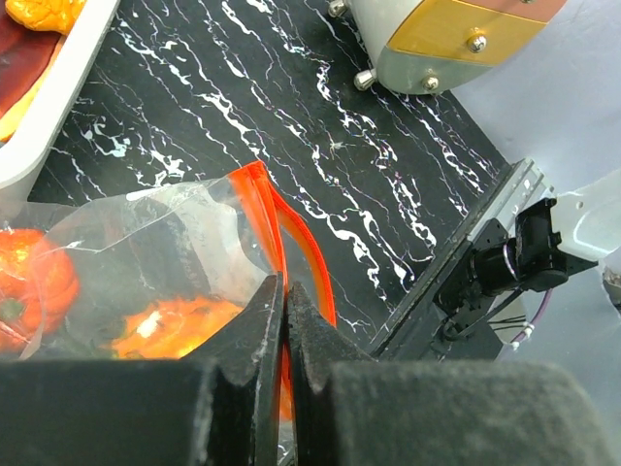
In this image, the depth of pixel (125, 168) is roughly 0.389 meters.
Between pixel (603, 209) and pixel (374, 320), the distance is 0.249 meters.
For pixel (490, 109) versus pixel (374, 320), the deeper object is pixel (490, 109).
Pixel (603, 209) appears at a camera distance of 0.411 meters.
